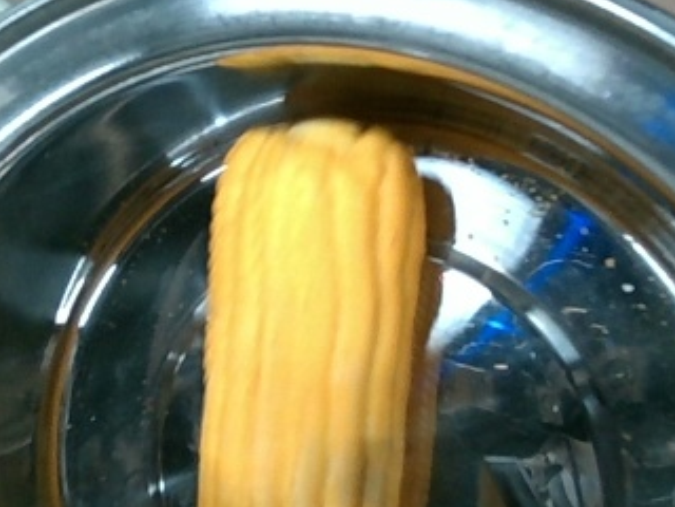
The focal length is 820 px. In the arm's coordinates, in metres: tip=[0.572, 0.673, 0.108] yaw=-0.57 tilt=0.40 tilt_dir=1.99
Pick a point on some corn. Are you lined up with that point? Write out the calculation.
Corn: pixel (317, 421)
Where the gripper would land: (269, 464)
Offset right in the image ≈ 0.011 m
Offset up in the image ≈ 0.009 m
Image right, in the arm's axes = (cos(yaw), sin(yaw)) = (cos(-0.57), sin(-0.57)) = (0.842, -0.540)
Image up, in the arm's axes = (-sin(yaw), cos(yaw)) = (0.540, 0.842)
Move = offset right × image right + offset up × image up = 0.011 × (0.842, -0.540) + 0.009 × (0.540, 0.842) = (0.014, 0.002) m
Target = tip + move = (0.572, 0.673) + (0.014, 0.002) = (0.586, 0.675) m
Distance to move = √(0.014² + 0.002²) = 0.014 m
Lined up (within 0.02 m)? 0.014 < 0.02, so yes
